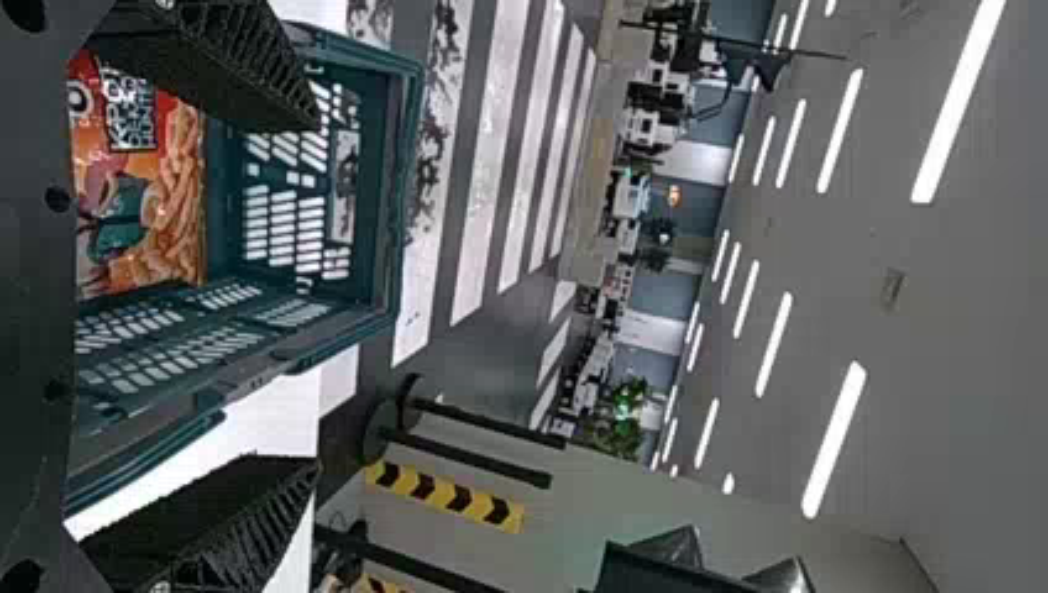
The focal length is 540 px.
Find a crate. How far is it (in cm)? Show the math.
Location: (184, 347)
Endpoints: (118, 487), (411, 62)
Span in the image = √((411 - 118)² + (487 - 62)²) = 516 px
Actual span ≈ 29.7 cm
Depth = focal length × actual span / span in the image = 540 × 29.7 / 516 = 31.1 cm
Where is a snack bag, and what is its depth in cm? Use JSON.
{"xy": [137, 129], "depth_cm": 30.0}
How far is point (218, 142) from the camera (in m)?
0.432
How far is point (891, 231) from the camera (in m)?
3.837
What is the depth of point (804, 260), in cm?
581.7
